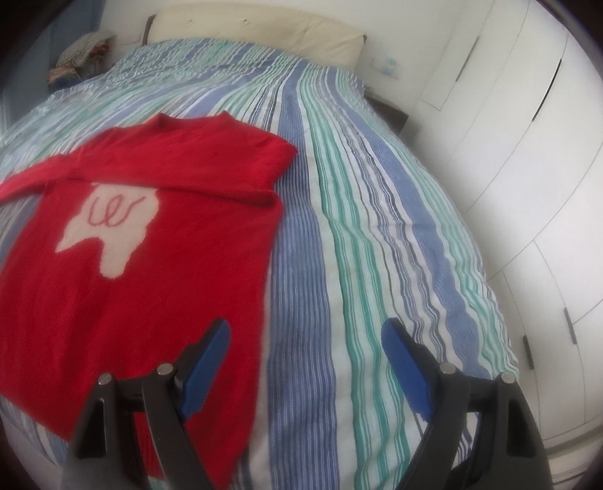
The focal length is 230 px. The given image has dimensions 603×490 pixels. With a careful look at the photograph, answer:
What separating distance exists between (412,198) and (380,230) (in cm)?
12.9

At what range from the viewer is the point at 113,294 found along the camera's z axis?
0.452ft

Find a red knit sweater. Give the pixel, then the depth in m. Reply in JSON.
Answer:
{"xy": [150, 241], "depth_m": 0.179}

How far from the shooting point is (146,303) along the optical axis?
145 mm

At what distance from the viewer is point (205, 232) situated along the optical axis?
204mm

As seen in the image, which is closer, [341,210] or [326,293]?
[326,293]

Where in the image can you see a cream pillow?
(256,36)

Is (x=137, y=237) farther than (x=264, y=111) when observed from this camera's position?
No

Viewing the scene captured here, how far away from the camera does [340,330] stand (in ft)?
0.621

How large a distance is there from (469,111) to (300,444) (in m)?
1.634

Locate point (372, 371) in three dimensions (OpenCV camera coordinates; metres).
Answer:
(0.056, 0.094, 0.173)

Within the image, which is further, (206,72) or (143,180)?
(206,72)

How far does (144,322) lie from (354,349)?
0.553 ft

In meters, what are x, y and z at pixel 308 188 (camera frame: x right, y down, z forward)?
(0.003, -0.096, 0.305)

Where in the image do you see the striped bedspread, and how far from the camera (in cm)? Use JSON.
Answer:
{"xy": [377, 225], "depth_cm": 29.2}

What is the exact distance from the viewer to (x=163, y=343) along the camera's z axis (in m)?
0.134

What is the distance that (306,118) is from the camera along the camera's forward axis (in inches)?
18.63

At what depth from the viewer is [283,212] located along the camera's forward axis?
0.259 m

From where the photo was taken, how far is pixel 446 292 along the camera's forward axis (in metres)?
0.255

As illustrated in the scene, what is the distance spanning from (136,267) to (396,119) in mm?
1708
